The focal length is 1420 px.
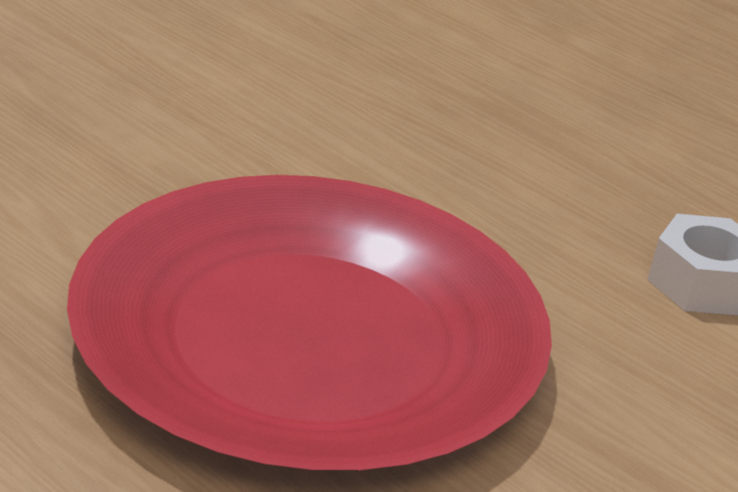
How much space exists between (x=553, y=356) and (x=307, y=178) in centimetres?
12.4

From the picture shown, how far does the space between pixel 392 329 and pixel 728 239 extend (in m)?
0.149

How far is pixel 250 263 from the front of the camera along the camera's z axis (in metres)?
0.536

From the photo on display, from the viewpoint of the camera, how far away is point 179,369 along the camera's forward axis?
1.563 feet

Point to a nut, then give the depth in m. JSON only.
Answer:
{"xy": [695, 271], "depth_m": 0.540}

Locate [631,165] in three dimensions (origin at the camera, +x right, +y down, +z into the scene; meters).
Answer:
(0.119, -0.036, 0.641)

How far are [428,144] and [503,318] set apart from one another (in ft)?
0.477

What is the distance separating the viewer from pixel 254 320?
507 mm

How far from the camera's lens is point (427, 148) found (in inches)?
24.87

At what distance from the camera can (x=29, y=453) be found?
1.457ft

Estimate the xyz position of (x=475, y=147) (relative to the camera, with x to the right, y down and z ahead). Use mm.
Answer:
(48, -44, 638)

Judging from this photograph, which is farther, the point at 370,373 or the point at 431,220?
the point at 431,220

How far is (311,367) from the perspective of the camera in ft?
1.606

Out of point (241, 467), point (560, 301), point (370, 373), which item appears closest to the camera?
point (241, 467)

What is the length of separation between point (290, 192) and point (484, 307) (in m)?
0.095

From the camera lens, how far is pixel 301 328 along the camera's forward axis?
507 millimetres

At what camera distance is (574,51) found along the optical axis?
73.3 cm

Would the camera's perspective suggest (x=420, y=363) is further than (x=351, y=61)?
No
